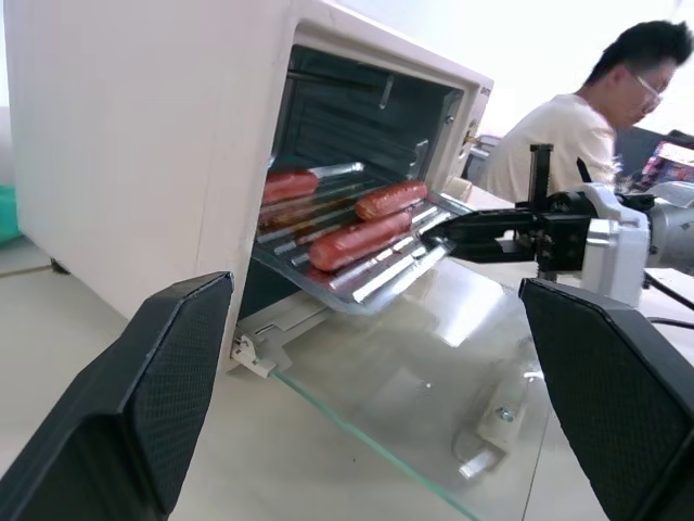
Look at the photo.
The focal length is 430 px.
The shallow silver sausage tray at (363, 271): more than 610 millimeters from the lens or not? no
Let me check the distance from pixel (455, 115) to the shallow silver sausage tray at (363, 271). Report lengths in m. 0.215 meters
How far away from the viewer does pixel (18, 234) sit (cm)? 31.2 centimeters
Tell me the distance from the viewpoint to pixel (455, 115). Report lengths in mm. 395 millimeters
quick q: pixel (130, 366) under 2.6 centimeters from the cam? no
